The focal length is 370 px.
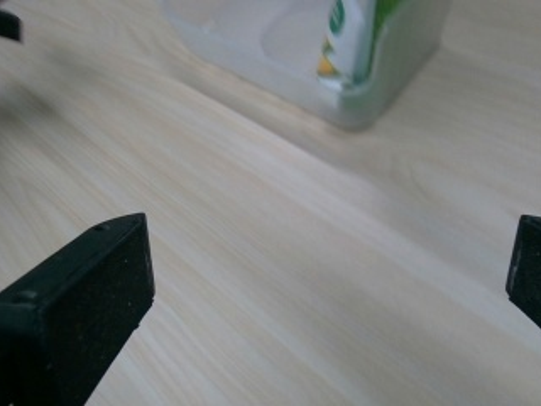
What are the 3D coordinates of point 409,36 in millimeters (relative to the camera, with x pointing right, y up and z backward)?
(92, 110, -235)

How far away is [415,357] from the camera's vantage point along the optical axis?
200 mm

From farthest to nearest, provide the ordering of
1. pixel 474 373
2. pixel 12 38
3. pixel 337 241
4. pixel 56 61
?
1. pixel 56 61
2. pixel 12 38
3. pixel 337 241
4. pixel 474 373

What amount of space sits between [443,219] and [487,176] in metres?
0.044

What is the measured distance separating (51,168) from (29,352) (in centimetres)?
33.4

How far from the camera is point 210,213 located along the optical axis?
0.916 feet

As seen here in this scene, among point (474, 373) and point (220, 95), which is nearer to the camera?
point (474, 373)

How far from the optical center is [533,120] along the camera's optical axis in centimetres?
24.5

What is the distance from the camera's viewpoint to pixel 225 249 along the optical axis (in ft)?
0.859

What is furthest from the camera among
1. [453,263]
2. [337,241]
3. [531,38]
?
[531,38]

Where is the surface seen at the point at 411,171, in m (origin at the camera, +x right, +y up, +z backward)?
(0.099, 0.022, -0.252)

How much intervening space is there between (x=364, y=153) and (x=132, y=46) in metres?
0.287

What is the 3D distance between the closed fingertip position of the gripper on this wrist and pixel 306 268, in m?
0.134

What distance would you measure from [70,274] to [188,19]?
39.9 centimetres

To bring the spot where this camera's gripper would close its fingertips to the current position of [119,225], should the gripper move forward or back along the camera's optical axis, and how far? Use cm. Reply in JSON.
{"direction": "back", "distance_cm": 2.6}

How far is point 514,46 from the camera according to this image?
0.278m

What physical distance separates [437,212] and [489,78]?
0.123m

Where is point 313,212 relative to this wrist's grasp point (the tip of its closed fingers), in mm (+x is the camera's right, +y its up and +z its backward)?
(14, 0, -146)

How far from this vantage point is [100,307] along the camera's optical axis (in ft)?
0.234

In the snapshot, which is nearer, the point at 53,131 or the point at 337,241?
the point at 337,241

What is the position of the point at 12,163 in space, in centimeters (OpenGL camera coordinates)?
(-24.1, 3.7, -36.1)

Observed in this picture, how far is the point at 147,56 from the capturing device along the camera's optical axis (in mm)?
389

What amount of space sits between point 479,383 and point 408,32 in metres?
0.210

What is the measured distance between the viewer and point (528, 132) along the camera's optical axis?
0.793 ft

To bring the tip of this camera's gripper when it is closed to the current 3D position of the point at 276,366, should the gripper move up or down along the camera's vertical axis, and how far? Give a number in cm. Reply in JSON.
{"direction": "down", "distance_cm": 9.0}

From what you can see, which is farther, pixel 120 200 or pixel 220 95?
pixel 220 95

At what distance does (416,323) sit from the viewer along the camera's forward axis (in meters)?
0.207
